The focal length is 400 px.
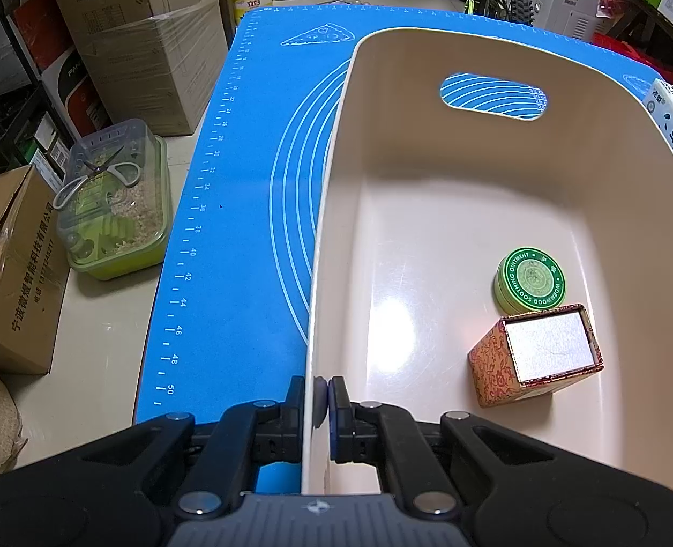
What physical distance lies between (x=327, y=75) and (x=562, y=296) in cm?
30.4

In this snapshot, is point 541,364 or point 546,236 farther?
point 546,236

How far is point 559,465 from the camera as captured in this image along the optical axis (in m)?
0.064

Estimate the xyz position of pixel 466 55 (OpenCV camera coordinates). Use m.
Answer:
(0.086, -0.144, 0.226)

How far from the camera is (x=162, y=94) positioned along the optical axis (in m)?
0.864

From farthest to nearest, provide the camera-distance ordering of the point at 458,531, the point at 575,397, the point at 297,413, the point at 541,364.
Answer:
the point at 575,397 → the point at 541,364 → the point at 297,413 → the point at 458,531

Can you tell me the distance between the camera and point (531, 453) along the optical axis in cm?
7.2

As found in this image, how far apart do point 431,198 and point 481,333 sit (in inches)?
4.34

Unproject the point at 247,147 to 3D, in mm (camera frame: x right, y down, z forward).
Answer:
(-75, -107, 322)

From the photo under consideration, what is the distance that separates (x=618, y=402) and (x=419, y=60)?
0.260 metres

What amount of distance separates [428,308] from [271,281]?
10.2 centimetres

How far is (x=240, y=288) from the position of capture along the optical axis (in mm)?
255

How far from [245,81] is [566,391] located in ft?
1.300

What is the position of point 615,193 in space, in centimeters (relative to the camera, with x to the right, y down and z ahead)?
(20.2, -5.9, 23.3)

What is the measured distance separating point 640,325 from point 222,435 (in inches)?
9.80

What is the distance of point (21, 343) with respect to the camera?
0.586 meters

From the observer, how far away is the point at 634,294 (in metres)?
0.210

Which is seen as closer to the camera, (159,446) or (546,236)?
(159,446)

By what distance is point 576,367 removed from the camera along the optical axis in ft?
0.561

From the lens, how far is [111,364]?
2.249 feet

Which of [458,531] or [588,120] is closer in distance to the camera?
[458,531]

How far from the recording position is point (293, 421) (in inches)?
3.95

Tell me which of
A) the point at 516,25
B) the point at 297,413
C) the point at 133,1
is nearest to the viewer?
the point at 297,413
